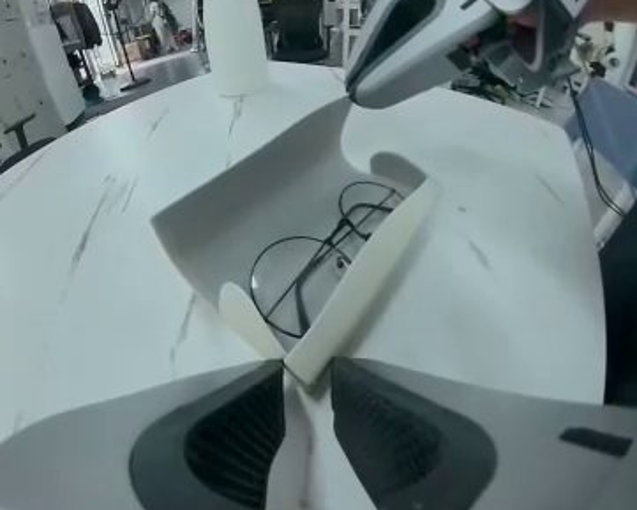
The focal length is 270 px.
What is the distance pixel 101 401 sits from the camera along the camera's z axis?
0.329ft

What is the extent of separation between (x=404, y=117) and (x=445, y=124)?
0.170 ft

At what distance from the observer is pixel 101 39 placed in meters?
2.592

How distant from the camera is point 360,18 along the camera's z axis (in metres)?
2.221

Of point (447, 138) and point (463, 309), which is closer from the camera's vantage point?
point (463, 309)

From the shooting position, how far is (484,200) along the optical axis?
19.5 centimetres

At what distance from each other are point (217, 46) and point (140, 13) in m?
6.403

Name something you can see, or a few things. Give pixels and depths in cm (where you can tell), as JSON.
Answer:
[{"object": "glasses case", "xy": [217, 230]}, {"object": "white marble table", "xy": [64, 288], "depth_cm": 14.2}]

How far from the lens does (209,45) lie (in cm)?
31.5

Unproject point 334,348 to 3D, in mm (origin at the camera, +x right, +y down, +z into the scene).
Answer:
(8, 44, 121)

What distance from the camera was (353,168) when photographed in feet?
0.699

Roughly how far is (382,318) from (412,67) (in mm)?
144

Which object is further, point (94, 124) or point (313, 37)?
point (313, 37)

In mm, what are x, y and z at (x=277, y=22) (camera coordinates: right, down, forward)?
(-381, -2316, 2066)

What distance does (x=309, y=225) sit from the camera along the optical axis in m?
0.170

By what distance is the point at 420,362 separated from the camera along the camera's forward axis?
0.119 metres

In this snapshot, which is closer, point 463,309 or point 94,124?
point 463,309

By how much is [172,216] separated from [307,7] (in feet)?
10.179
